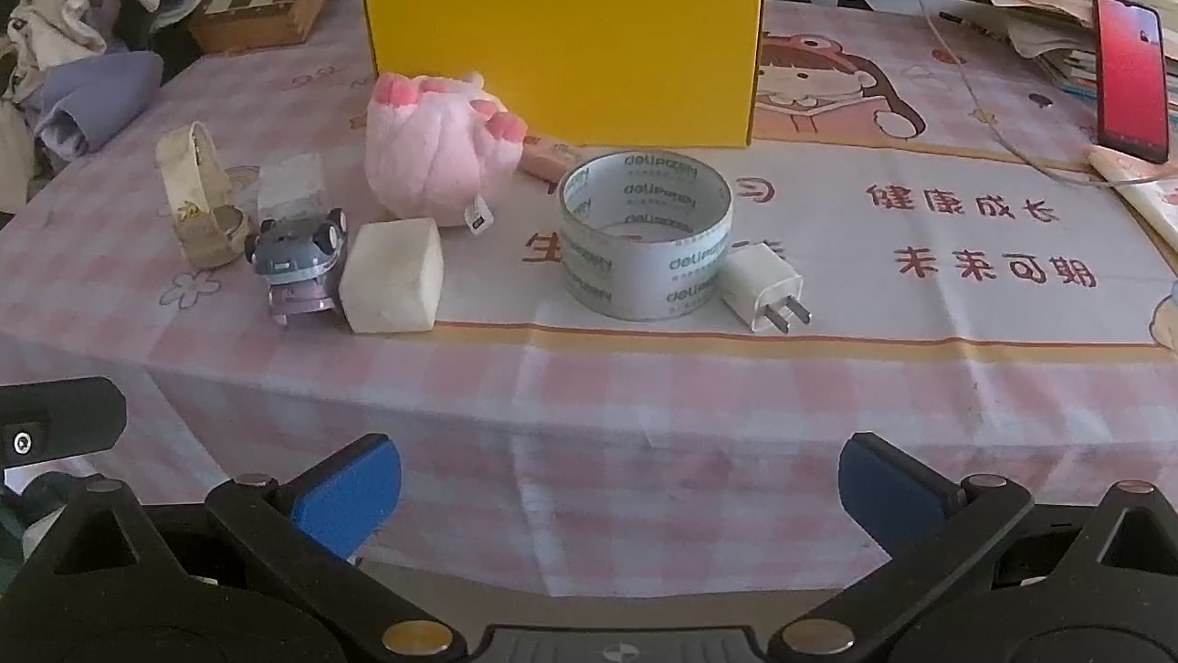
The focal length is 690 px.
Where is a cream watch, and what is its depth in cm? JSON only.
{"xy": [197, 205], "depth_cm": 30.6}
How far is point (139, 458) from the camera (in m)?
0.352
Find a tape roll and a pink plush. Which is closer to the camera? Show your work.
Tape roll: pixel (645, 246), depth ≈ 28.5 cm
Pink plush: pixel (435, 150), depth ≈ 32.4 cm
Comparison: 28.5 < 32.4
Closer to the camera: tape roll
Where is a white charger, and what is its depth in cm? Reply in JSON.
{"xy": [757, 283], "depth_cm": 29.6}
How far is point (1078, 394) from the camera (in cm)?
26.8
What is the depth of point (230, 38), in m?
0.616
